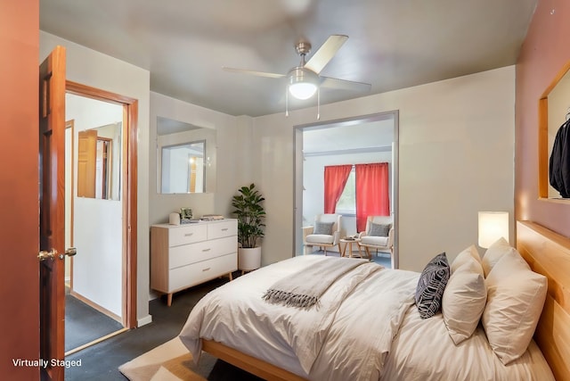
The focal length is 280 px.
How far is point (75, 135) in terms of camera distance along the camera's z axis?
3492 millimetres

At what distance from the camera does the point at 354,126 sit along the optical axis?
475cm

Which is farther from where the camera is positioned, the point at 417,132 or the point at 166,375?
the point at 417,132

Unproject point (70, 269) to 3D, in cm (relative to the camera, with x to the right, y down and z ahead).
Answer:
(-275, 102, 355)

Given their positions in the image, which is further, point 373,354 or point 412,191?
point 412,191

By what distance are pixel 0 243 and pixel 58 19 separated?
1733mm

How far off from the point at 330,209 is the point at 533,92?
526cm

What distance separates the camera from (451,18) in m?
1.95

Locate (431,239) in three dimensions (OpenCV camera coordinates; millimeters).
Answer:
(1676, 561, 3168)

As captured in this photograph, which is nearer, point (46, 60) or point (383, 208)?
point (46, 60)

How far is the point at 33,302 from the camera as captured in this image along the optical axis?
3.92 ft

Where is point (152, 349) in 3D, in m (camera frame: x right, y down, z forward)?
(-1.12, 1.34, 2.35)

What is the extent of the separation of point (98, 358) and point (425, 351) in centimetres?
241

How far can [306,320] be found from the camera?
1.59 metres

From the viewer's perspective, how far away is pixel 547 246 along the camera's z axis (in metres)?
1.38

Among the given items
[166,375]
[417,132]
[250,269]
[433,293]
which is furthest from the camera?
[250,269]

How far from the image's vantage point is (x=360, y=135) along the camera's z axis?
17.5ft

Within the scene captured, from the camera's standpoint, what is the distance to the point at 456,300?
144cm

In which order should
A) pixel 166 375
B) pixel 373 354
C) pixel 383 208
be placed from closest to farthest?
pixel 373 354, pixel 166 375, pixel 383 208

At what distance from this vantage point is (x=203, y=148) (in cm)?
407

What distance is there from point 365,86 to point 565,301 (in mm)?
1934

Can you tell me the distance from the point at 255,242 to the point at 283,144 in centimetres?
164

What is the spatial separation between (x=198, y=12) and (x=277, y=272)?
204cm
